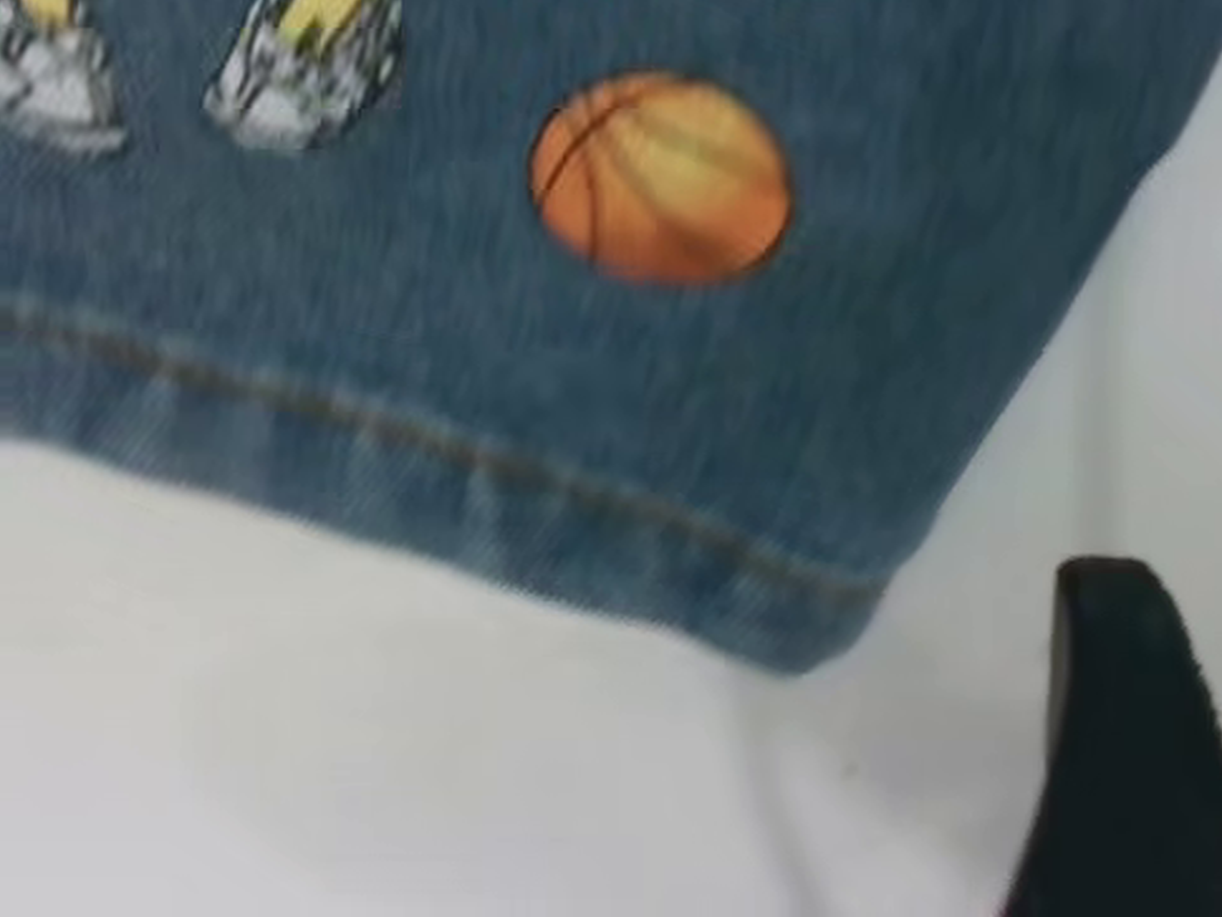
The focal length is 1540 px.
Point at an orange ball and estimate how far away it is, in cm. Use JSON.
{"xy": [657, 173], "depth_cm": 17.2}
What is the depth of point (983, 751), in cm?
20.8
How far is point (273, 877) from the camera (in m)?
0.209
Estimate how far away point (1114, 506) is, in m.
0.197
